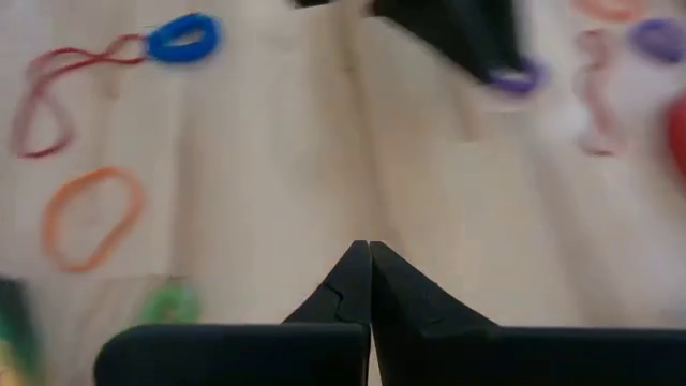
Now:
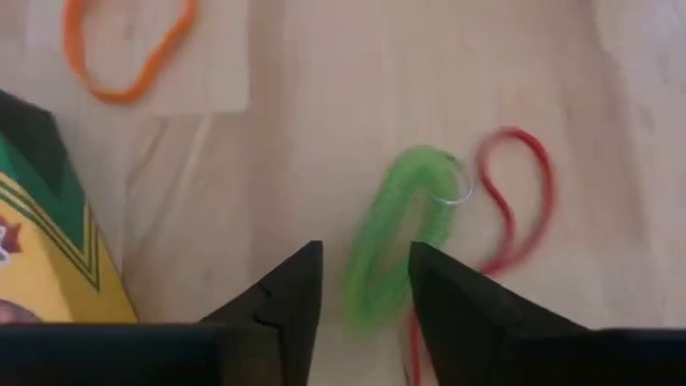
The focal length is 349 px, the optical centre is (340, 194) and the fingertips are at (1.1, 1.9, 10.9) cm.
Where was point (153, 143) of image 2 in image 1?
[98, 299]
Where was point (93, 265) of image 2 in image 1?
out of view
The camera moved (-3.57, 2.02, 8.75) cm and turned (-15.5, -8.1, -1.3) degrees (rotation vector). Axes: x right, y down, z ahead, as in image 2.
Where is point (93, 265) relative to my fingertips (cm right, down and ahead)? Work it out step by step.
Same point in image 1: out of view, so can't triangulate
Estimated depth: about 11.3 cm
Right of the camera = (x - centre x) * depth / focal length = (93 - 340) * 11.3 / 349 = -8.0 cm
Down from the camera = (y - centre y) * depth / focal length = (265 - 194) * 11.3 / 349 = 2.3 cm
Offset = (right, down, depth) - fingertips = (-8.0, 2.3, 11.3) - (1.1, 1.9, 10.9) = (-9.1, 0.4, 0.4) cm
If I closed now, would that point be between the fingertips? no
